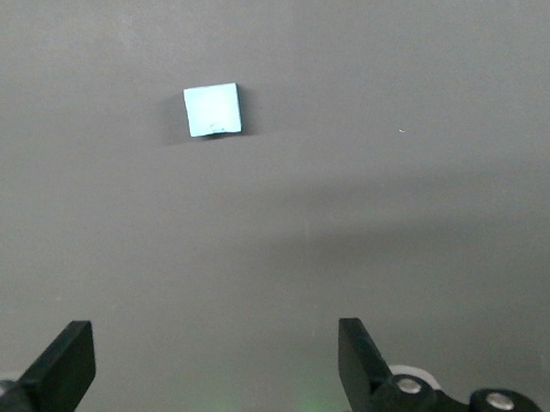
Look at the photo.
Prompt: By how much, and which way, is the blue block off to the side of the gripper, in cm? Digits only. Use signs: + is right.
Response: -3.0

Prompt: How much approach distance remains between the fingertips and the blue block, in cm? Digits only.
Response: 35.4

